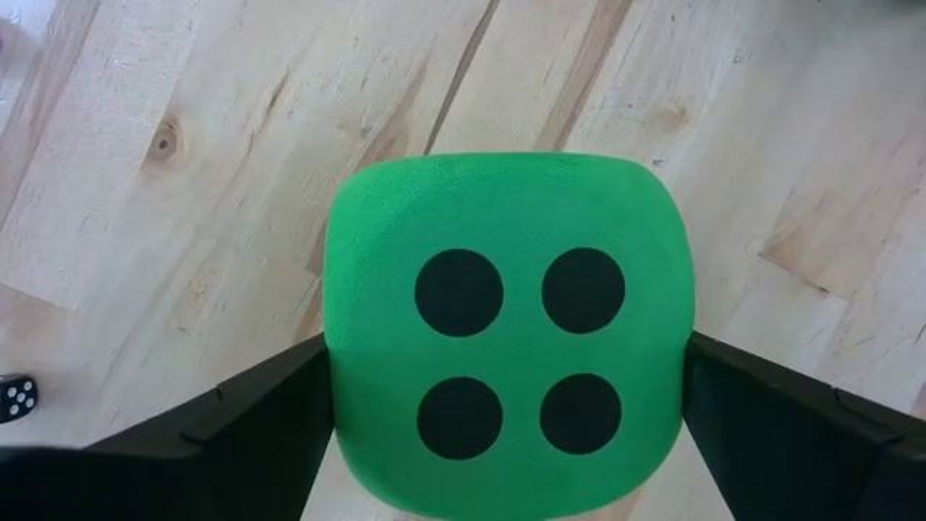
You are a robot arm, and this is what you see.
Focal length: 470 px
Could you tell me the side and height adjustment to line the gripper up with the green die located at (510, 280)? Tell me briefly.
Adjust 0.00 m to the left and 0.02 m up.
